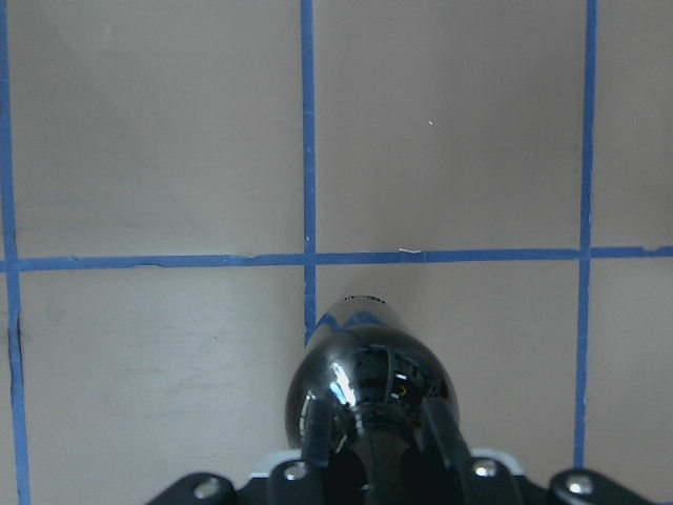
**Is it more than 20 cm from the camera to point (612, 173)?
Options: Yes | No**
Yes

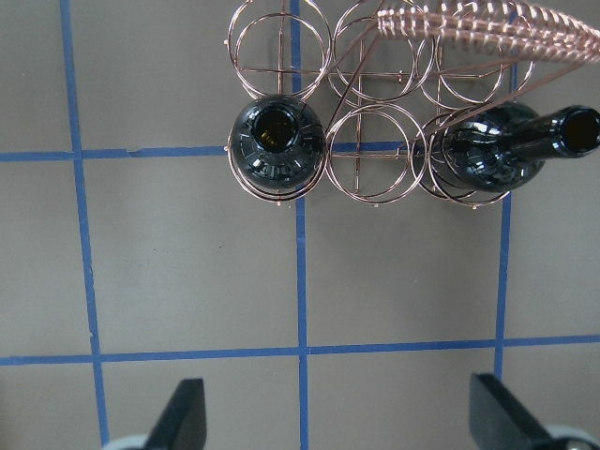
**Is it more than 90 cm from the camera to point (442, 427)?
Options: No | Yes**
No

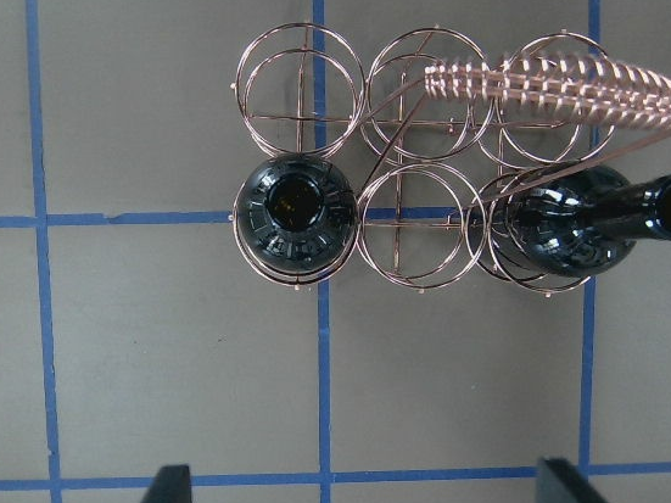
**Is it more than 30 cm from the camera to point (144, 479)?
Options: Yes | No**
Yes

